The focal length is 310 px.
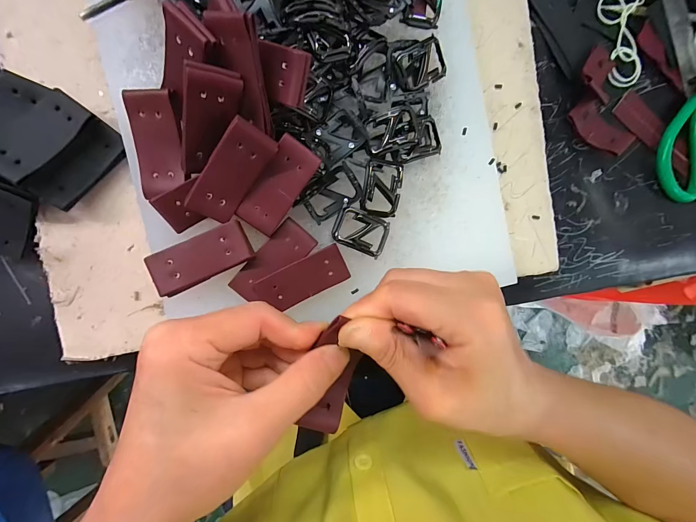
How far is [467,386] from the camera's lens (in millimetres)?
138

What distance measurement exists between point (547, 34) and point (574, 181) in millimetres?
138

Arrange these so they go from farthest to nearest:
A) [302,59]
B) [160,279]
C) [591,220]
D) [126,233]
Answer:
1. [591,220]
2. [126,233]
3. [160,279]
4. [302,59]

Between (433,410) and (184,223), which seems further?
(184,223)

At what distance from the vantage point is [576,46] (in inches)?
11.55

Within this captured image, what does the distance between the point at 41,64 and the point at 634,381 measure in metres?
1.837

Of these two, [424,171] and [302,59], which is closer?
[302,59]

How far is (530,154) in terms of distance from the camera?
26.9 centimetres

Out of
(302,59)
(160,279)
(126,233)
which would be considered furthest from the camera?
(126,233)

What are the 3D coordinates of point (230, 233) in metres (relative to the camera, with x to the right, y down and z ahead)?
(-0.076, -0.018, 0.203)

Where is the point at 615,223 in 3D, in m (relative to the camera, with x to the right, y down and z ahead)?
(0.263, -0.037, 0.309)

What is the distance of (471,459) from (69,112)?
34.5 centimetres

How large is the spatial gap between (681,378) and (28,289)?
201.2 cm

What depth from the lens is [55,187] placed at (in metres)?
0.198

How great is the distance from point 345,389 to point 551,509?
0.138 metres

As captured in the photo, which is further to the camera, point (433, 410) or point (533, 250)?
point (533, 250)

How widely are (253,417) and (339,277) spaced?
11.3 cm

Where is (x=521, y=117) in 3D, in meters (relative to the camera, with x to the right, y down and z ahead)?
(0.147, -0.121, 0.265)

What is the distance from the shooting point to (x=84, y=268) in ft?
0.718

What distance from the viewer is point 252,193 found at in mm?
200

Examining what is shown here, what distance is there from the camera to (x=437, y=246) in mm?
236

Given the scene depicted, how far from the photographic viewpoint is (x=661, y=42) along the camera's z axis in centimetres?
30.3

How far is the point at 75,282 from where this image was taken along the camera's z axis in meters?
0.218
